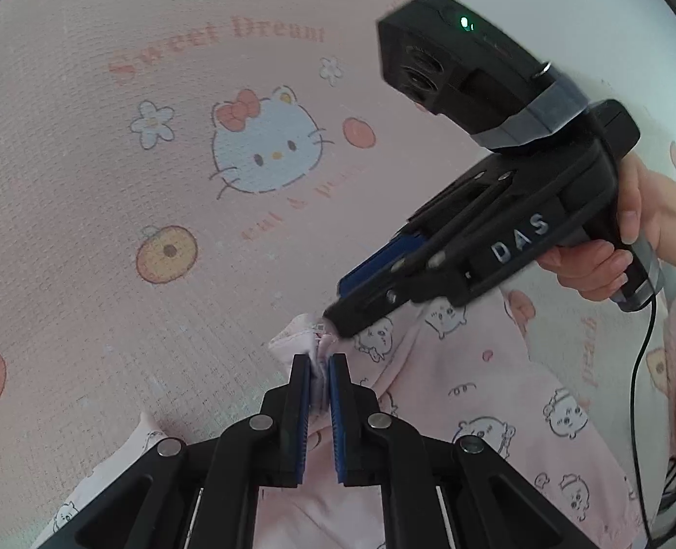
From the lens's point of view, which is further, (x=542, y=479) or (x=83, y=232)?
(x=83, y=232)

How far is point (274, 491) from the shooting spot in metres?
0.124

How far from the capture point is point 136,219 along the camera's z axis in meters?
0.268

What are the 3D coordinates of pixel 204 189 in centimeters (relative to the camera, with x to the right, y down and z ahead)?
(-15.6, -10.3, 32.0)

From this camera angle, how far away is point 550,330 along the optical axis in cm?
19.4

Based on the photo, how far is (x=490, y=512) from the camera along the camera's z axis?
46 millimetres

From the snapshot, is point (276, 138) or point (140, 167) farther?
point (276, 138)

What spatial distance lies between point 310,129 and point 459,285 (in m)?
0.398

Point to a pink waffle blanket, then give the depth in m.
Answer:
(80, 182), 0.230 m

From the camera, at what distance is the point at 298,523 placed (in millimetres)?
111

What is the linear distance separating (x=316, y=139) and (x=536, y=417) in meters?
0.436

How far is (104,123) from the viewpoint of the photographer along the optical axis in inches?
9.21

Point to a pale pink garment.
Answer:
(469, 401)

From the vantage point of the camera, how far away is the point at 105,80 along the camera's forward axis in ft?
0.708

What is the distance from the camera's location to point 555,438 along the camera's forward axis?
0.431 feet

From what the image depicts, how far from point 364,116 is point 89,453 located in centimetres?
57.7

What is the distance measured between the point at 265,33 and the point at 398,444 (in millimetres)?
519

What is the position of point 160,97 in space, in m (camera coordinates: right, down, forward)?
(-0.213, -0.223, 0.275)

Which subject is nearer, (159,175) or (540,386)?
(540,386)
